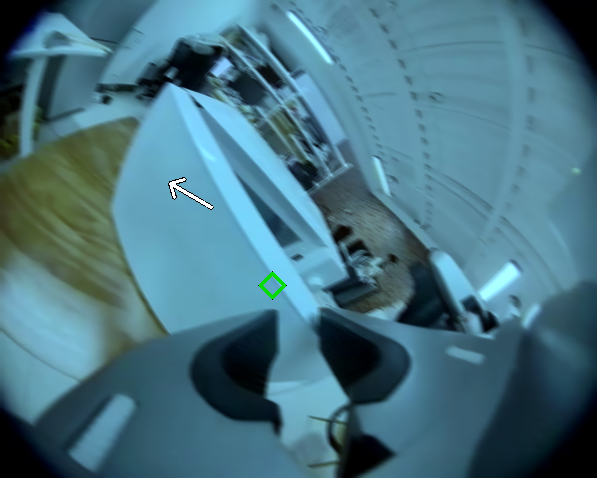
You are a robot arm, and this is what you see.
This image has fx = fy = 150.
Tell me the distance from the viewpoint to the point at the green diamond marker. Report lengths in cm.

11.0

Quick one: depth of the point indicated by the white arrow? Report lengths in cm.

11.0

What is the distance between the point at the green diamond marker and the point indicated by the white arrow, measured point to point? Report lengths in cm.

13.4

